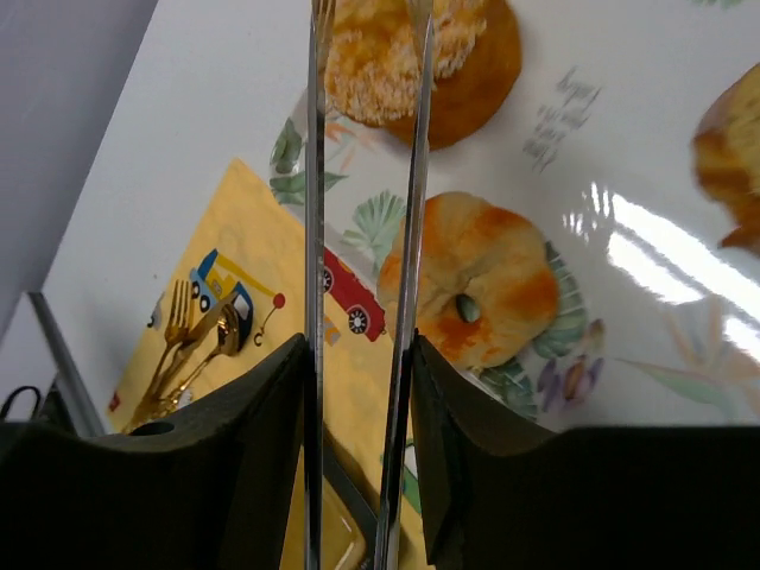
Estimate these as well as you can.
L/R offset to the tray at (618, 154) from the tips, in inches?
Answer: I'd say 5.5 inches to the right.
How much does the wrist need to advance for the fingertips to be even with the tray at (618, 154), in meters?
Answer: 0.146 meters along the approach axis.
